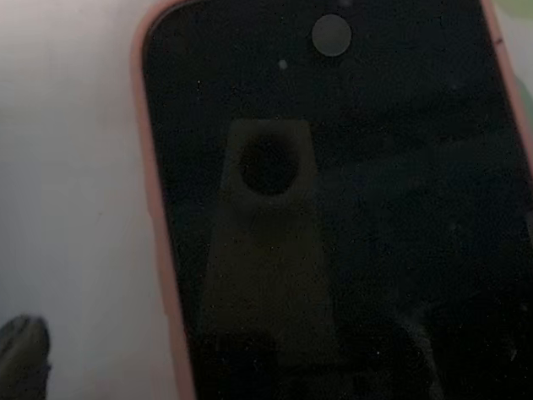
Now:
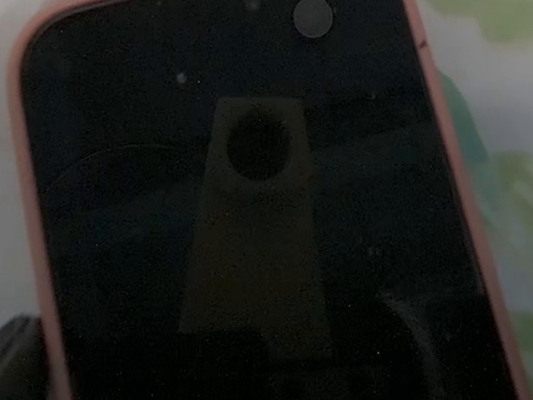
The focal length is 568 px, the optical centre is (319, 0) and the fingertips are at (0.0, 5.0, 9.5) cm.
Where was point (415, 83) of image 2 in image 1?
[491, 76]
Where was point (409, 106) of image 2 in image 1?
[484, 98]
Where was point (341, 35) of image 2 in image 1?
[422, 31]
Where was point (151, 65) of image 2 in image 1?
[256, 53]
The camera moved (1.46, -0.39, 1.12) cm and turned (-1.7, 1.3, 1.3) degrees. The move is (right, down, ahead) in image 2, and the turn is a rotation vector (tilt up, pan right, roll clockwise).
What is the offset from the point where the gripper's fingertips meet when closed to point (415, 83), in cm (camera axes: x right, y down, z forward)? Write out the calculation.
Match in image 1: (491, 76)
Lens distortion: small
With the camera's turn undone = (491, 76) rotated by (1.7, -1.3, -1.3) degrees = (478, 55)
Disparity in x = 478 − 415 = 63 px
Pixels from centre = 478 − 319 = 159 px
Depth = (focal length × move right − pixels from centre × move ahead) ÷ disparity = (568 × 1.46 − 159 × 1.12) ÷ 63 = (829.28 − 178.08) ÷ 63 = 651.2 ÷ 63 = 10.3 cm
Right of the camera = (x − centre x) × depth ÷ focal length = (415 − 319) × 10.3 ÷ 568 = 1.7 cm
Down from the camera = (y − centre y) × depth ÷ focal length = (83 − 0) × 10.3 ÷ 568 = 1.5 cm
From the fingertips = (right, down, depth) − fingertips = (1.7, 1.5, 10.3) − (0.0, 5.0, 9.5) = (1.7, -3.5, 0.8) cm
Would closing now pinch that exact spot? no
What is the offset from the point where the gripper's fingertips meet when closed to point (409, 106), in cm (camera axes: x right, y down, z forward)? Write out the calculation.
Match in image 1: (484, 98)
Lens distortion: small
With the camera's turn undone = (484, 98) rotated by (1.7, -1.3, -1.3) degrees = (471, 77)
Disparity in x = 471 − 409 = 62 px
Pixels from centre = 471 − 319 = 152 px
Depth = (focal length × move right − pixels from centre × move ahead) ÷ disparity = (568 × 1.46 − 152 × 1.12) ÷ 62 = (829.28 − 170.24) ÷ 62 = 659.04 ÷ 62 = 10.6 cm
Right of the camera ≈ 1.7 cm
Down from the camera ≈ 1.8 cm
From the fingertips = (right, down, depth) − fingertips = (1.7, 1.8, 10.6) − (0.0, 5.0, 9.5) = (1.7, -3.2, 1.1) cm
Would closing now pinch that exact spot? no
